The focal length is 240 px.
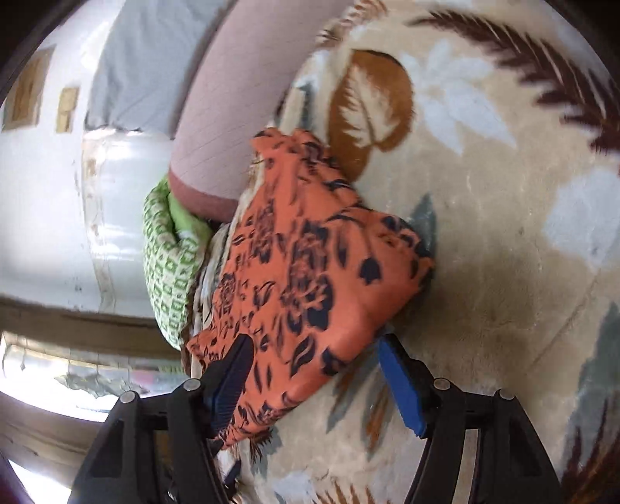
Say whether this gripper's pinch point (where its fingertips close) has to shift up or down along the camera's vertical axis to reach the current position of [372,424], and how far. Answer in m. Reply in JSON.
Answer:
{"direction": "down", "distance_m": 0.060}

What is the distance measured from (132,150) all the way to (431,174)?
2.117 meters

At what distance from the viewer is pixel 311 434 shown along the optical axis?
0.179 meters

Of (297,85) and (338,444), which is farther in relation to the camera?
(297,85)

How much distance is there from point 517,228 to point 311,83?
0.308m

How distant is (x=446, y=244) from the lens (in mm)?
110

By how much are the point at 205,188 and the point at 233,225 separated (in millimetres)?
118

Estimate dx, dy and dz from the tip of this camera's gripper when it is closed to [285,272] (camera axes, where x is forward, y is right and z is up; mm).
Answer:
(59, -25, 37)

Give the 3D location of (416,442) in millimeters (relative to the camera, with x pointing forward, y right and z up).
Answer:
(98, 56, -93)

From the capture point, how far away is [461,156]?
3.98 inches

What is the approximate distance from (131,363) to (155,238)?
2.689 feet

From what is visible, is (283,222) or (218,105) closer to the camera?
(283,222)

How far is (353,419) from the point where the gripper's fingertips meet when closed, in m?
0.072

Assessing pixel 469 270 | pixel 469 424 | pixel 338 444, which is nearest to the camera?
pixel 469 424

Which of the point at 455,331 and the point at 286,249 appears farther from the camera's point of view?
the point at 286,249

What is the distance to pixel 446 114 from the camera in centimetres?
10.6

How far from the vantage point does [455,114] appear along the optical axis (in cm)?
10.1

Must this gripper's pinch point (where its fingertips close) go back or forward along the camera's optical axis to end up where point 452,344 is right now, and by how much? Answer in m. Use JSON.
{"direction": "back", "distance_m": 0.031}

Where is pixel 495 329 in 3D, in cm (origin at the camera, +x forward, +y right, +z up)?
(8.1, 8.0, -2.5)

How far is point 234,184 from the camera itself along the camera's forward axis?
0.483 metres

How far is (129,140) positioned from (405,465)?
2.251 m

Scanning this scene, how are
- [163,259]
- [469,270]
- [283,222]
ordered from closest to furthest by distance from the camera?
[469,270] < [283,222] < [163,259]

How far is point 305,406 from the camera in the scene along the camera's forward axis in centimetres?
19.3

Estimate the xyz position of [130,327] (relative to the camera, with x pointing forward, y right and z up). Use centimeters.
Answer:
(98.2, -99.3, -29.4)

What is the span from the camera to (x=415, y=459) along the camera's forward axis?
94 millimetres

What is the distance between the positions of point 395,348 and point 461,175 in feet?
0.314

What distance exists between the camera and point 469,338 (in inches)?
3.60
